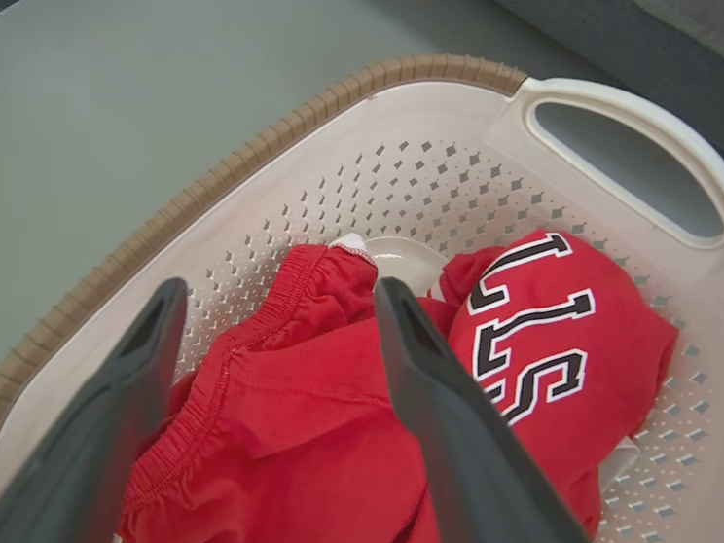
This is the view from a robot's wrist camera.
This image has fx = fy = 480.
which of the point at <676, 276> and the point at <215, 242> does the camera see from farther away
The point at <676, 276>
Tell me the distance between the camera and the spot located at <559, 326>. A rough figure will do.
238 mm
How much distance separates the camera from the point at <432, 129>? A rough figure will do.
248 mm
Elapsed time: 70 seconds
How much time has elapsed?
70 seconds have elapsed.
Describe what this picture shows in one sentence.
Two dark gripper fingers reach over a pale perforated basket with a tan rim, which holds red clothing, some of it with black and white lettering.
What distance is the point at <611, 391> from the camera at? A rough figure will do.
244 mm
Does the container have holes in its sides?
Yes, its sides are covered in small holes.
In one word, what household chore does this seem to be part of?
Laundry
